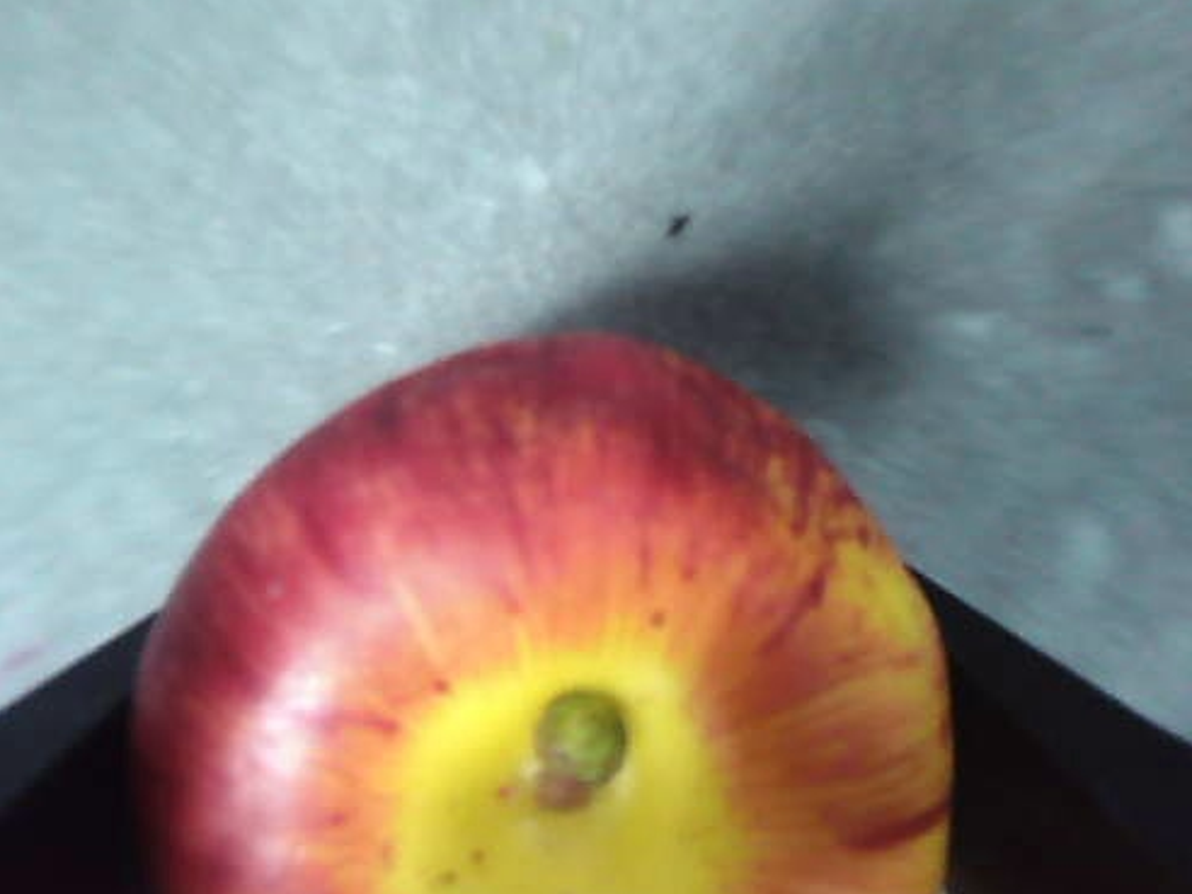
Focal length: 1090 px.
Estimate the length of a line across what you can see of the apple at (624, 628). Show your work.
True size ≈ 6.0 cm
Endpoints: (153, 628), (933, 628)
Size in pixels = 933 − 153 = 780 px
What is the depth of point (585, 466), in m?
0.077
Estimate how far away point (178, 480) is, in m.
0.150
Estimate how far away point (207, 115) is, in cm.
14.8
